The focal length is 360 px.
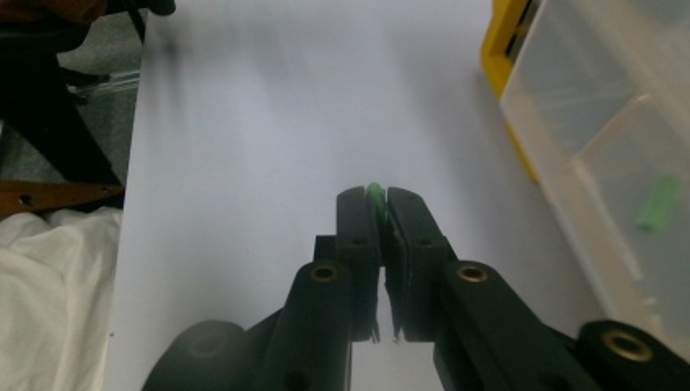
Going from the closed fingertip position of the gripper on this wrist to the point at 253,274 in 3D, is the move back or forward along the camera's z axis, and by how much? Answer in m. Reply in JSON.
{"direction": "forward", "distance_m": 0.127}

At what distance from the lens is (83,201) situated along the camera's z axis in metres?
0.427

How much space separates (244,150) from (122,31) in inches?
63.18

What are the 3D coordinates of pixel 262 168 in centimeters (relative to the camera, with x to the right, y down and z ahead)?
(-6.5, -2.1, 28.1)

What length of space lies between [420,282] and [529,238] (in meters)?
0.202

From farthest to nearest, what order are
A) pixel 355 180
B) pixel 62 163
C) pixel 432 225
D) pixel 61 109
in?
1. pixel 62 163
2. pixel 61 109
3. pixel 355 180
4. pixel 432 225

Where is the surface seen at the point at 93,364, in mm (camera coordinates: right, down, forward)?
(-200, 134, 279)

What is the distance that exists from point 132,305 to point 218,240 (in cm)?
6.7

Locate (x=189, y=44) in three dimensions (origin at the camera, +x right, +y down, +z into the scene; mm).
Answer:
(-156, -151, 354)

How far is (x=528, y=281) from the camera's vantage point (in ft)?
0.761

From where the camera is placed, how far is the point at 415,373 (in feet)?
0.685

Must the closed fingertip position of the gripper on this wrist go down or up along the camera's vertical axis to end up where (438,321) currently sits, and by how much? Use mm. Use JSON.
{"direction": "down", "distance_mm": 22}

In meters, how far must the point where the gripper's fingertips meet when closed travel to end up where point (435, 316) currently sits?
0.040

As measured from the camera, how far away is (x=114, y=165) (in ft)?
3.736

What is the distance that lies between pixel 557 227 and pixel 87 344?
37.1 centimetres

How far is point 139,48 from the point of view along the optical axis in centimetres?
142.6

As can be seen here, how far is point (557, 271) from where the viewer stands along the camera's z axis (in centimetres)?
23.4

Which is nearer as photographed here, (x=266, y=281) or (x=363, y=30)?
(x=266, y=281)

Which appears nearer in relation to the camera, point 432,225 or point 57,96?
point 432,225

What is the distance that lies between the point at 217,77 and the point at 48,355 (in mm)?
269

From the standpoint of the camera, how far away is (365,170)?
278mm

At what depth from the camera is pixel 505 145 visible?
28.3 centimetres

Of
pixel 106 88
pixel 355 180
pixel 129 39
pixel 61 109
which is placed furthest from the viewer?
pixel 129 39

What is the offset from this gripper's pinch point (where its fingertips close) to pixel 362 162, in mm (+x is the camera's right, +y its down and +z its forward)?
(5, -33, 169)

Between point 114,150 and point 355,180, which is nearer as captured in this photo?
point 355,180

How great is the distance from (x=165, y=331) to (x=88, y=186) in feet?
1.048

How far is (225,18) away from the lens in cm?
37.2
